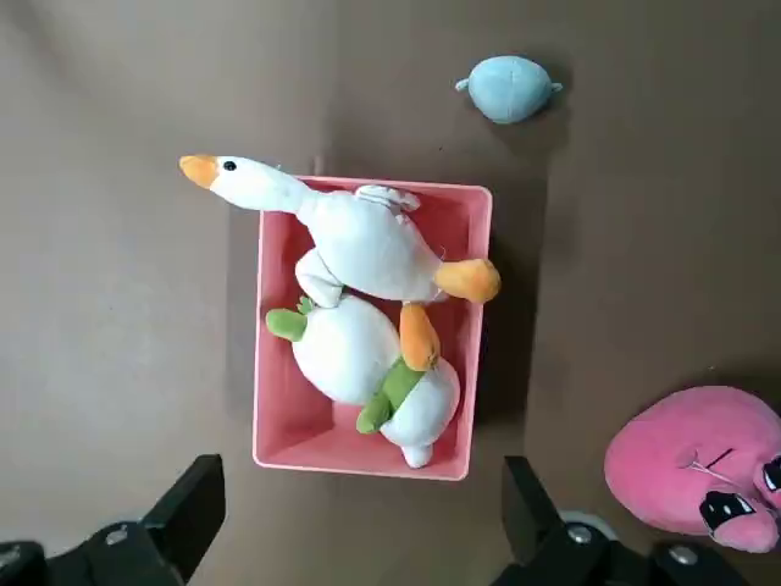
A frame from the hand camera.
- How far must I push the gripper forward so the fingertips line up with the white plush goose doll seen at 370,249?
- around 34.4 centimeters
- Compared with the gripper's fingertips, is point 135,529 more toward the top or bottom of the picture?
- bottom
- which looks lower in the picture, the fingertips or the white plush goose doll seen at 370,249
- the fingertips
